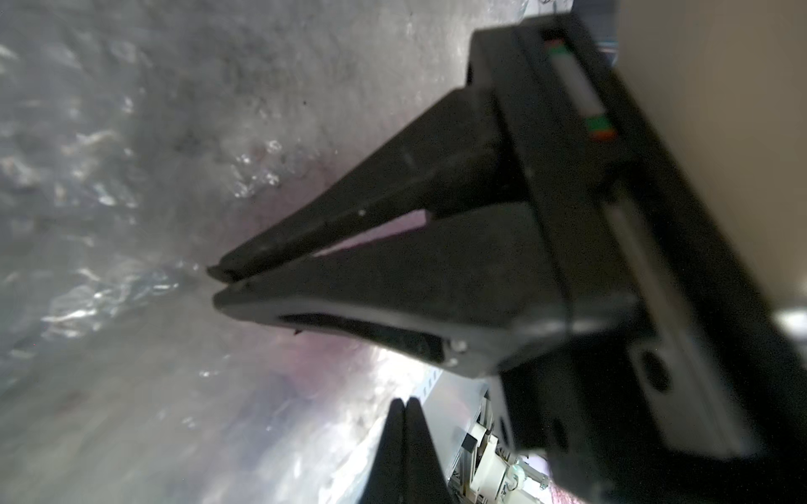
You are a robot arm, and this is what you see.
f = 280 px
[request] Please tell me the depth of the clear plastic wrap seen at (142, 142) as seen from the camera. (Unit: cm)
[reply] 7.5 centimetres.
